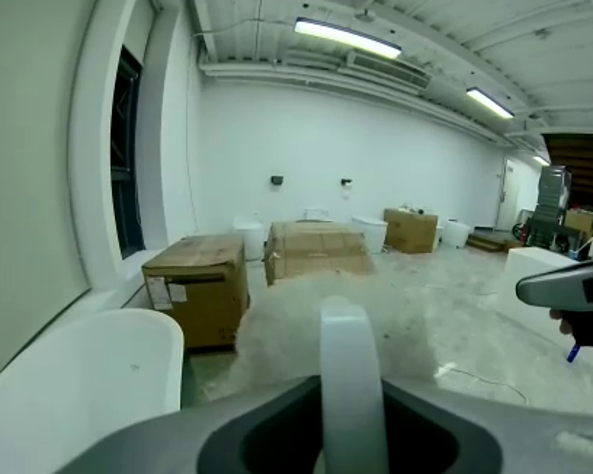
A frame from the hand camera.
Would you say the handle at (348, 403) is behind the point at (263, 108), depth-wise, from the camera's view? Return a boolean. false
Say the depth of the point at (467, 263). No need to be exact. 255 cm
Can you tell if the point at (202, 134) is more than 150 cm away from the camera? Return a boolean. true
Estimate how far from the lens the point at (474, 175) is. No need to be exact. 373 cm
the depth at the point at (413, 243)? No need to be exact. 300 cm
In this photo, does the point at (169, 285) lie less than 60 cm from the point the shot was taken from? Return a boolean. false
